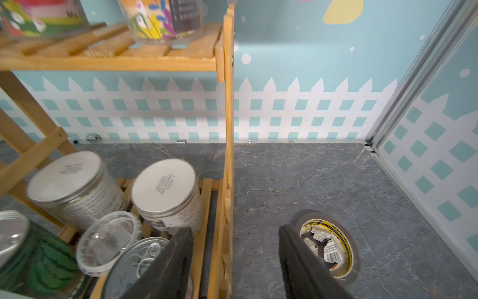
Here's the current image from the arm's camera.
(1) Checking: how far is the silver tin can seen at (73,187) from my camera right now? No need to be exact.
Solution: 9 inches
(2) How far must I push the gripper forward so the fingertips line up with the small jar seen at (161,21)? No need to be exact.
Solution: 3 inches
(3) From the camera's perspective on the wrist, up or down to point at the small jar seen at (161,21)?
Solution: up
(4) Is the small jar seen at (161,21) left or right of the gripper, and by how much? No need to be exact.
Solution: left 2 inches
(5) gripper has to go right for the silver tin can seen at (73,187)? Reply YES or NO.
Solution: NO
